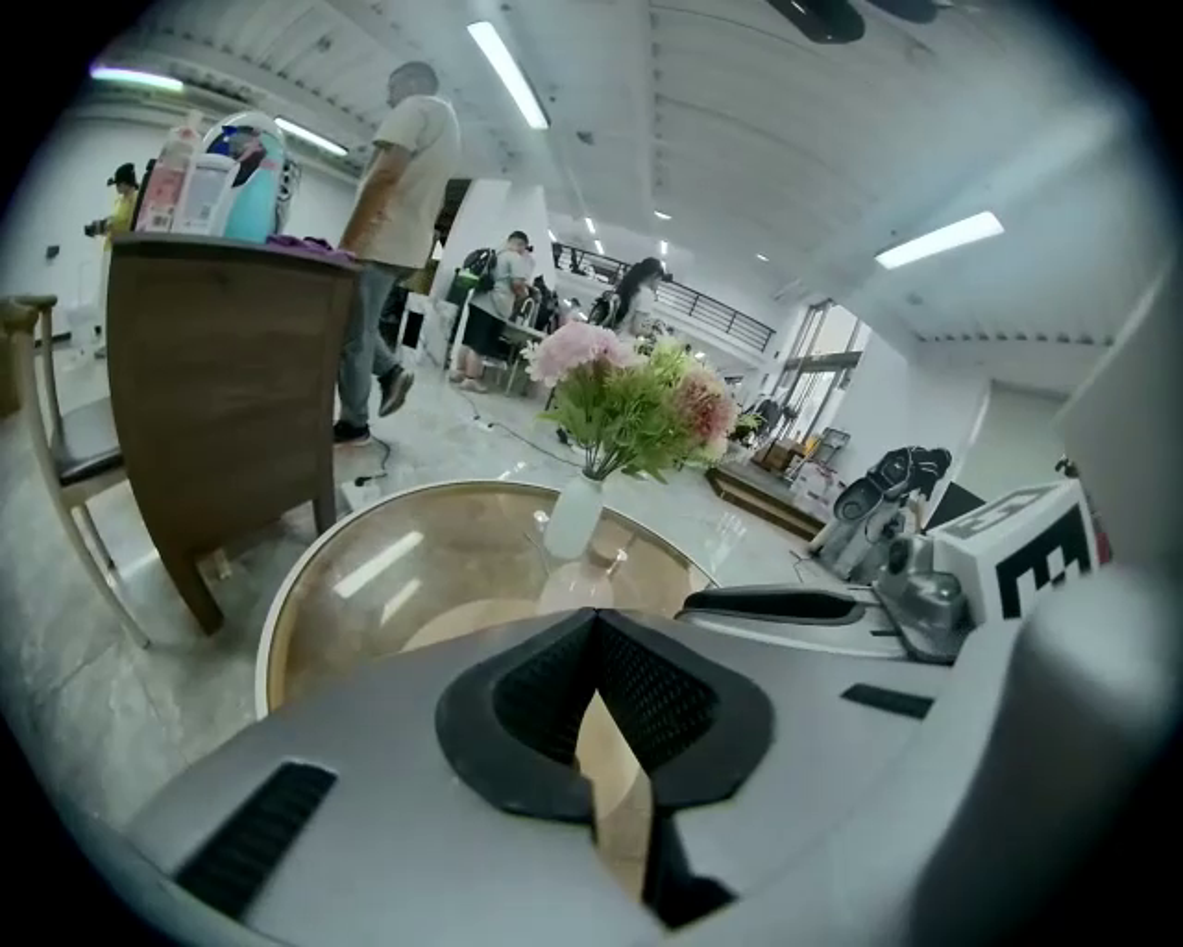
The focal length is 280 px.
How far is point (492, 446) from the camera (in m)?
1.617
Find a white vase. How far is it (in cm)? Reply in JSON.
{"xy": [581, 502], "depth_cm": 34.6}
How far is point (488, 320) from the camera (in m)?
2.295
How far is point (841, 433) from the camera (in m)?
3.133
